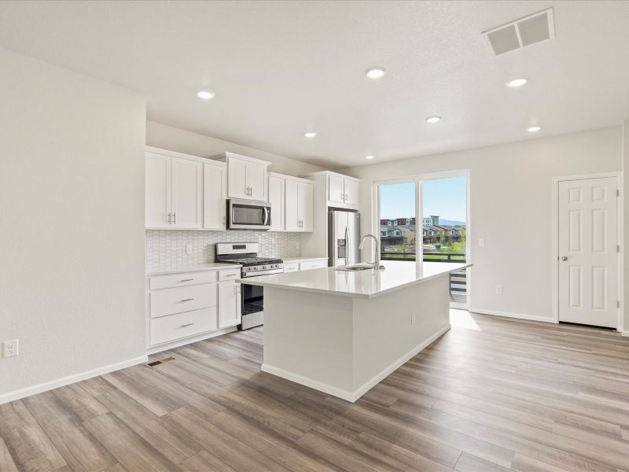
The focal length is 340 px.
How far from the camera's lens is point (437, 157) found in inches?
223

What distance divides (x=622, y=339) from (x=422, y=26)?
421 centimetres

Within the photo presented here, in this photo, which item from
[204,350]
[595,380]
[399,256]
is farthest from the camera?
[399,256]

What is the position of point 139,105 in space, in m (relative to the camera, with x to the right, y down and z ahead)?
(-1.64, -1.23, 3.22)

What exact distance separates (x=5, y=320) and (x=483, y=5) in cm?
378

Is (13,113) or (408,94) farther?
(408,94)

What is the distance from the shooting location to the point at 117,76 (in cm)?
290

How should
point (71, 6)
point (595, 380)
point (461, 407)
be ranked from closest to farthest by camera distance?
point (71, 6) < point (461, 407) < point (595, 380)

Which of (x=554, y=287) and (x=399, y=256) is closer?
(x=554, y=287)

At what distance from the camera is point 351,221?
20.5 feet

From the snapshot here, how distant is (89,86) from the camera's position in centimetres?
291

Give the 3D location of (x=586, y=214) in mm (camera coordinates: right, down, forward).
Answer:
(3572, -284, 4527)

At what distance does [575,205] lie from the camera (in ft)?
15.0

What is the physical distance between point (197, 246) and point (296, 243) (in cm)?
203

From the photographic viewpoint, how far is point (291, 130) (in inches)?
172

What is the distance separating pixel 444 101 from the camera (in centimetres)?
345

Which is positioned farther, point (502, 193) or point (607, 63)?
point (502, 193)

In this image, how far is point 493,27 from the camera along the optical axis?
221 centimetres

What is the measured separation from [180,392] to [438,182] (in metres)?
4.91

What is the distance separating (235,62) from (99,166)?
1479 millimetres

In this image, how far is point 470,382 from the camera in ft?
9.18

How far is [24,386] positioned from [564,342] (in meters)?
5.11

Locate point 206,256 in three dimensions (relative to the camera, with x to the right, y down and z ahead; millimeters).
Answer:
(-1424, 264, 4535)
